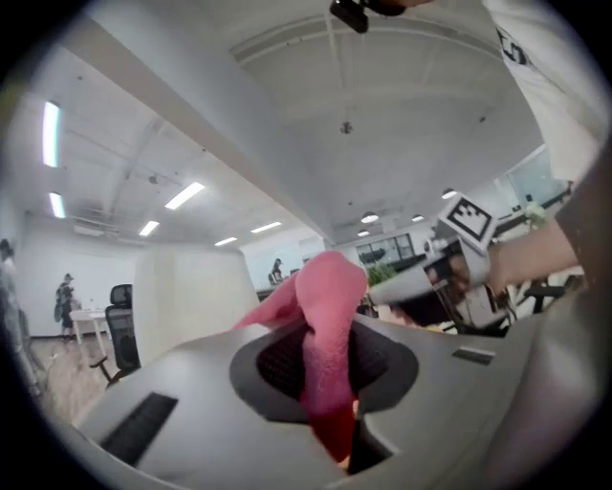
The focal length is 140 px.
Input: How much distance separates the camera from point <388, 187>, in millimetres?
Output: 4802 mm
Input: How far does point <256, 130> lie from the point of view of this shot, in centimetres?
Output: 139.4 cm
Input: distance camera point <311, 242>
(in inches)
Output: 228.7 in
